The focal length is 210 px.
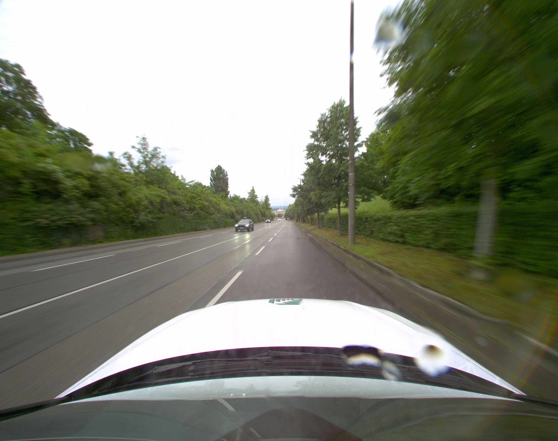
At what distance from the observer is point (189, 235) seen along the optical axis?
21.7 meters

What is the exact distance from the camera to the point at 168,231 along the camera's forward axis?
20221 millimetres

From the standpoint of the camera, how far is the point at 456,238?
487 cm

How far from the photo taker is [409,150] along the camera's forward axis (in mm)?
3762

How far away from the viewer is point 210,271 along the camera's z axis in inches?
252

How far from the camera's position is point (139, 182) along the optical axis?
19.6 m

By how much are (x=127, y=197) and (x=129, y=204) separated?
0.66 meters

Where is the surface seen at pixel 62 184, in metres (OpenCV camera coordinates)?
(-11.57, -1.83, 10.98)

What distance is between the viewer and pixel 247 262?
24.9ft

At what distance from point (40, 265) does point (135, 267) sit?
150 inches

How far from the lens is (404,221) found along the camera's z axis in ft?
22.6

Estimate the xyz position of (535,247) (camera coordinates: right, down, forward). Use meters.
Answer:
(4.01, 0.44, 3.31)

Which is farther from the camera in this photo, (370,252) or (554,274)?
(370,252)

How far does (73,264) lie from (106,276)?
129 inches

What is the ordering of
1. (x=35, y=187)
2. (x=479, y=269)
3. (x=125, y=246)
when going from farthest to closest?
(x=125, y=246)
(x=35, y=187)
(x=479, y=269)

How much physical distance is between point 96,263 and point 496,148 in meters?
11.9

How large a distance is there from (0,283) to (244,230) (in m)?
23.1

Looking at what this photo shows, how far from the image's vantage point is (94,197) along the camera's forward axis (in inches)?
559

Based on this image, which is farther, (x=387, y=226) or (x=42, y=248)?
(x=42, y=248)

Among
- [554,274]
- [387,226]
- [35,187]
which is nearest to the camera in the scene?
[554,274]

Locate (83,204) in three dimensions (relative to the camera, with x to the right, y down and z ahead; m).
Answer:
(-12.33, -0.88, 12.89)

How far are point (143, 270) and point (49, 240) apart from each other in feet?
26.5
